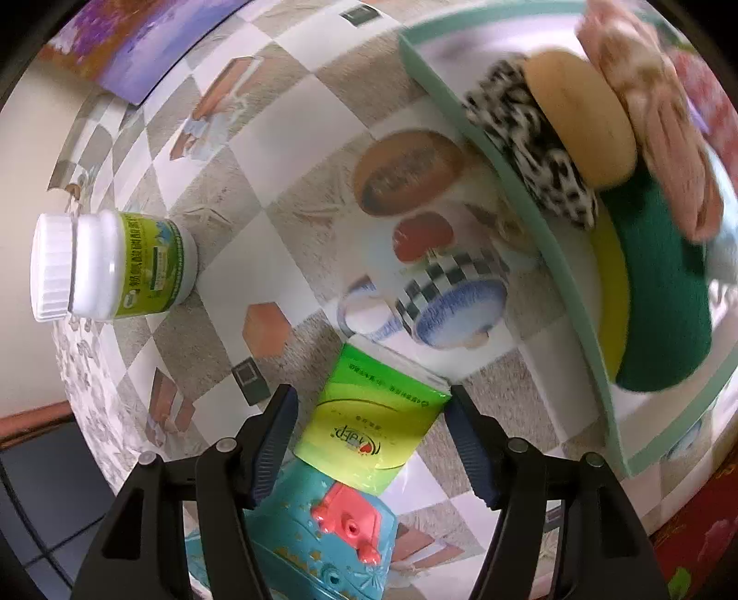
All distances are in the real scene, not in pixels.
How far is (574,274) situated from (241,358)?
17.2cm

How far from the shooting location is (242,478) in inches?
2.52

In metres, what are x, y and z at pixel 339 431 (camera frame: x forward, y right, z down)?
(0.111, -0.012, 0.048)

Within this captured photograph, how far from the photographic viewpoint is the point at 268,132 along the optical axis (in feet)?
0.42

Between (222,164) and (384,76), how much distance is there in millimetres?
106

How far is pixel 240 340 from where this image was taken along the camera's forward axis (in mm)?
144

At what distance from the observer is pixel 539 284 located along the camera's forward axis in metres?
0.11

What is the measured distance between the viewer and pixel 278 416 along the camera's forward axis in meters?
0.09

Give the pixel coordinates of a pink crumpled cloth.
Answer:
[659,138]

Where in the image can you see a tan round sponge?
[578,124]

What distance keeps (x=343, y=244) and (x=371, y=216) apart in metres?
0.02

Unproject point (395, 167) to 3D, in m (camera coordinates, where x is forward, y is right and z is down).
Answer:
(0.114, 0.013, -0.068)

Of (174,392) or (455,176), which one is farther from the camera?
(174,392)

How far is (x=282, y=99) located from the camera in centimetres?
12.2

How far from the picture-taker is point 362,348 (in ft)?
0.36

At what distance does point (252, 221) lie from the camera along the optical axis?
0.441 ft

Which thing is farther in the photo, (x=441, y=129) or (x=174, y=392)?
(x=174, y=392)

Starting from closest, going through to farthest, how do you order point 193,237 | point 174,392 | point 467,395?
point 467,395 → point 193,237 → point 174,392

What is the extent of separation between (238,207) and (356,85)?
0.305 ft

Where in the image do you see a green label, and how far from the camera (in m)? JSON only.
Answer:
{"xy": [153, 265], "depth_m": 0.111}
